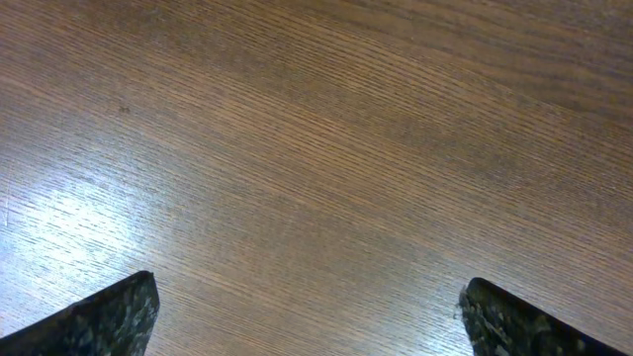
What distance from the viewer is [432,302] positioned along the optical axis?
0.635 ft

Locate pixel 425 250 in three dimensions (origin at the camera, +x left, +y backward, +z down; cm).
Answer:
(-6.4, -19.0, 4.3)

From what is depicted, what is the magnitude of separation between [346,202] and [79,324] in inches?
5.65

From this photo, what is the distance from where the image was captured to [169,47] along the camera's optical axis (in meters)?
0.19

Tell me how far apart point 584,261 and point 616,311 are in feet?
0.12

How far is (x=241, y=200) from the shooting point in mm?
196

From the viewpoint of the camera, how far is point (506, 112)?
0.18 m

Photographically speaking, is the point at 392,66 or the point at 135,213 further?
the point at 135,213

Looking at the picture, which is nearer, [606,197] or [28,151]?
[606,197]

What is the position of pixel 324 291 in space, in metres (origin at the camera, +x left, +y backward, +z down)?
(-0.005, -0.199, 0.070)

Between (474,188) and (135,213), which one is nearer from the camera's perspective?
(474,188)

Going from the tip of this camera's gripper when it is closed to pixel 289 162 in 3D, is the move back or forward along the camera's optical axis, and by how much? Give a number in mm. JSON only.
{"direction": "forward", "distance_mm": 95}

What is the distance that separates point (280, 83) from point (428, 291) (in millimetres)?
152

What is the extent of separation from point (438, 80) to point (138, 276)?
16.8cm

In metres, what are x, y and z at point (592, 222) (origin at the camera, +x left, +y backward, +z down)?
(-0.156, -0.179, 0.025)

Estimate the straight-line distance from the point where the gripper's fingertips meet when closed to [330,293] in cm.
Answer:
11.0

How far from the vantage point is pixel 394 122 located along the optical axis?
0.18m

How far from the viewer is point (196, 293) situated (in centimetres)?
20.7

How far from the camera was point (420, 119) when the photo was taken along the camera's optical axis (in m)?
0.18

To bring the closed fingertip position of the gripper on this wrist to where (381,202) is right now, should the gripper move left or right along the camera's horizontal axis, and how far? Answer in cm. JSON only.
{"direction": "right", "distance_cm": 3.9}

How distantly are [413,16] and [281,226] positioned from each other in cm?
14.1

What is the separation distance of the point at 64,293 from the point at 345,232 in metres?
0.20

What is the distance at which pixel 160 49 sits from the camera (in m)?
0.19

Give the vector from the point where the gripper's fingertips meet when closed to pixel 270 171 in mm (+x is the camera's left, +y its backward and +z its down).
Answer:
(27, -97, -38)

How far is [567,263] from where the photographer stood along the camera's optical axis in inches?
7.21
